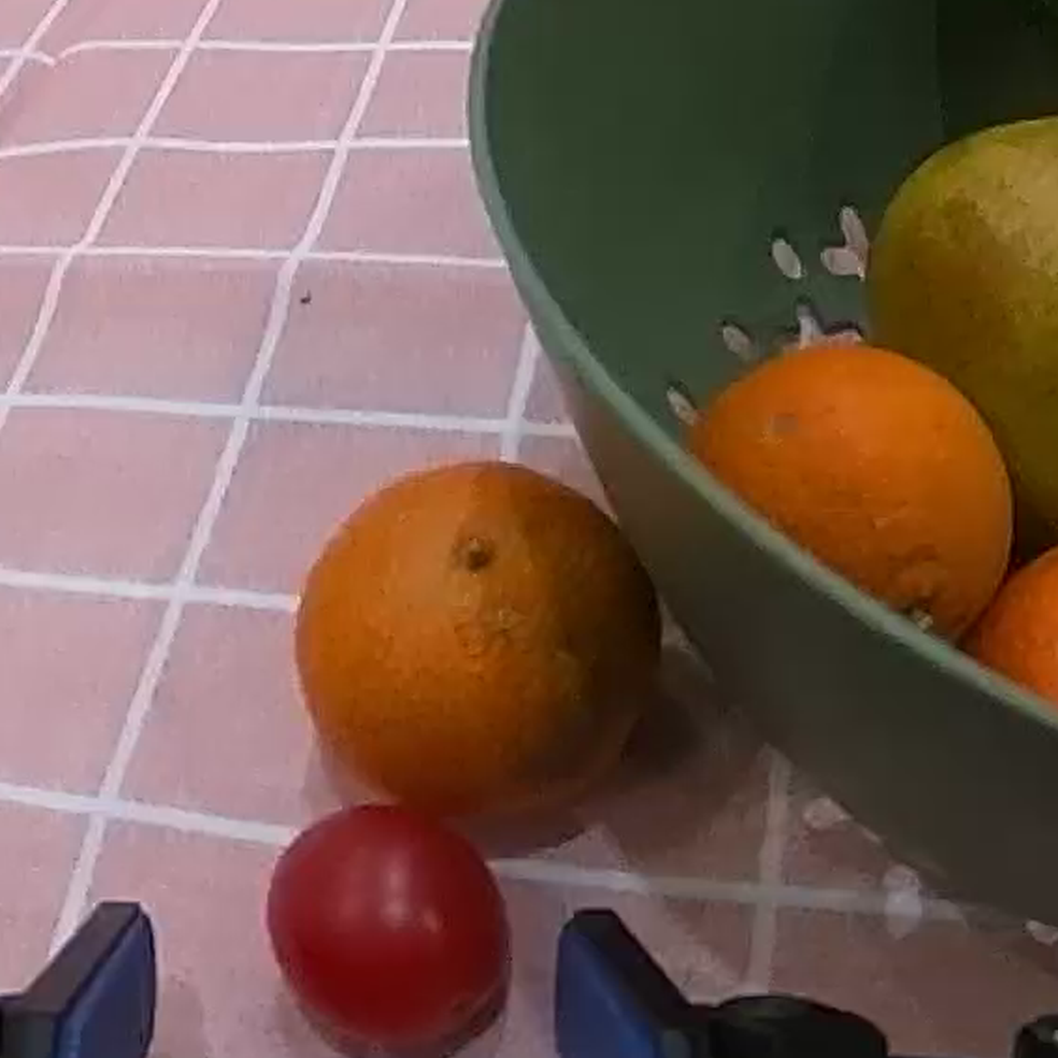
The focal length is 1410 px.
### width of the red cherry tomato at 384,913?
A gripper closing on the red cherry tomato at 384,913 needs an opening of about 0.027 m.

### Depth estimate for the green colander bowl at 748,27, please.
The camera is separated from the green colander bowl at 748,27 by 0.201 m.

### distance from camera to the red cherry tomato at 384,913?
Relative to the camera, the red cherry tomato at 384,913 sits at a depth of 0.162 m.

